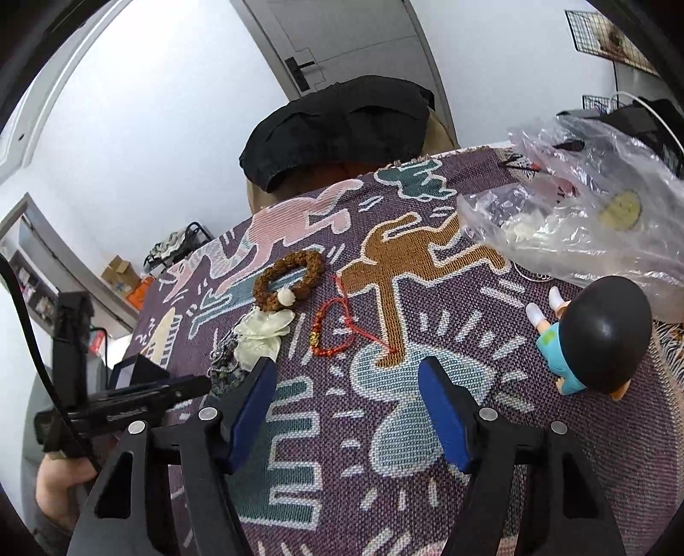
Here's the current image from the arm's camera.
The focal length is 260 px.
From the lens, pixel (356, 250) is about 30.8 cm away.
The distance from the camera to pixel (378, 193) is 36.7 cm.
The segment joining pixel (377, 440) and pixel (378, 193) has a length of 32.2 cm.
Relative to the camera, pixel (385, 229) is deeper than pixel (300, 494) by 15.2 cm.
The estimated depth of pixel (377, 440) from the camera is 16.9 cm.
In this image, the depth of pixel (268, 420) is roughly 21.2 cm.
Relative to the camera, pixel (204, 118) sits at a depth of 118.0 cm.
